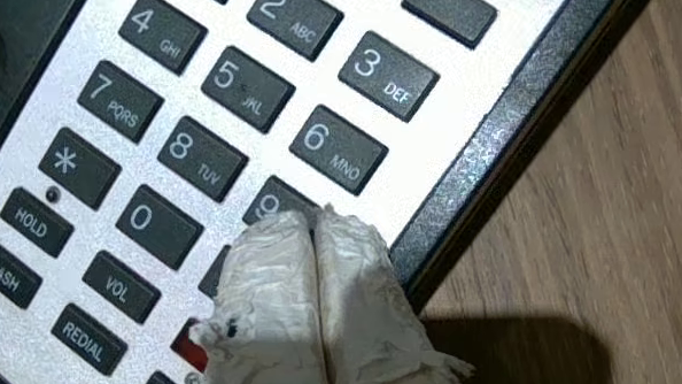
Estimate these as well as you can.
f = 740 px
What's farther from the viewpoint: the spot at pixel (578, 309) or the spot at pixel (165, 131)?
spot at pixel (578, 309)
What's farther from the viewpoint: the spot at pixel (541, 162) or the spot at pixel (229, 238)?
spot at pixel (541, 162)
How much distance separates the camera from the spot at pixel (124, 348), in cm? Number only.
13.0
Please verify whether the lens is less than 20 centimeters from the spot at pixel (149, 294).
Yes.
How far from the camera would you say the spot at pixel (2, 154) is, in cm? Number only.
13.8
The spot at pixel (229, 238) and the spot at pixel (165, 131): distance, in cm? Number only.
2.3
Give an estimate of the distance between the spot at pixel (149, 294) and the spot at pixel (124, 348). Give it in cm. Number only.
1.1
